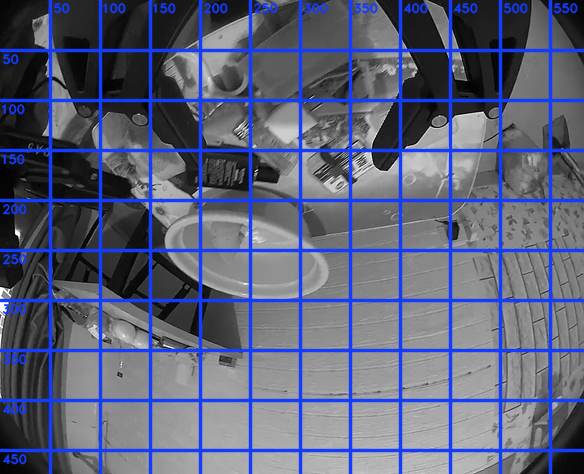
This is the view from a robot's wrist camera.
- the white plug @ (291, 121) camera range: 21 centimetres
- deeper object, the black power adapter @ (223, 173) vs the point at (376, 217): The point at (376, 217)
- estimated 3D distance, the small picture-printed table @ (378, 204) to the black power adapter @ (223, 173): 24 centimetres
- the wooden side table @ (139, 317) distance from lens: 40 centimetres
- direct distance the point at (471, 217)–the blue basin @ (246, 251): 89 centimetres
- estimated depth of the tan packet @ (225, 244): 38 centimetres
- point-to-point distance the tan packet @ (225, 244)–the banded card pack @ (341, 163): 24 centimetres
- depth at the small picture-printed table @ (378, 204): 33 centimetres
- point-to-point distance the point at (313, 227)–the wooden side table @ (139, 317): 45 centimetres
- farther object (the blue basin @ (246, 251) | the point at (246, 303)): The point at (246, 303)
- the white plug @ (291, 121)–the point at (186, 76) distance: 14 centimetres
